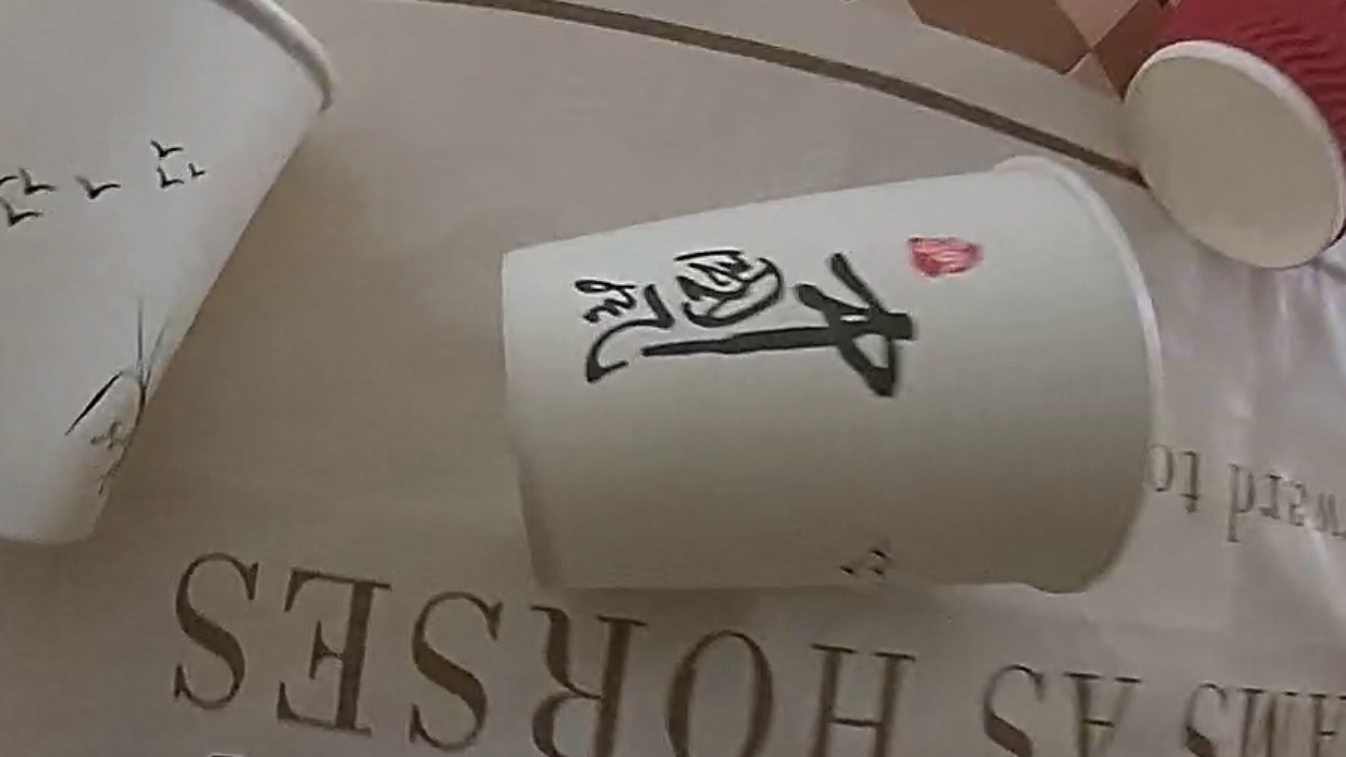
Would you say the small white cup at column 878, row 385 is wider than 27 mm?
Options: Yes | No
Yes
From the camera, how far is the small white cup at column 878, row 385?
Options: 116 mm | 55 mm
116 mm
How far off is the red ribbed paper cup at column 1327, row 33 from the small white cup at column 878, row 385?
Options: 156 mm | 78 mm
156 mm
